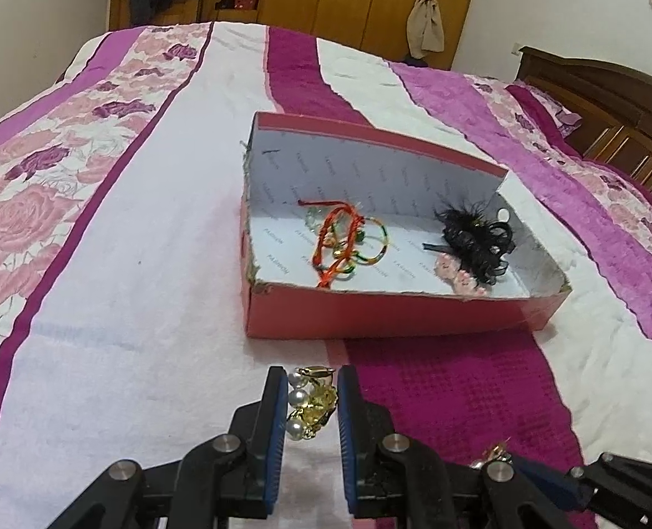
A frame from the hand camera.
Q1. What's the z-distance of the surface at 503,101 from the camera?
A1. roughly 123.9 centimeters

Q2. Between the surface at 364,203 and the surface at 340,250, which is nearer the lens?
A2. the surface at 340,250

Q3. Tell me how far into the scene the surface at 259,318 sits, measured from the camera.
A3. roughly 18.5 centimeters

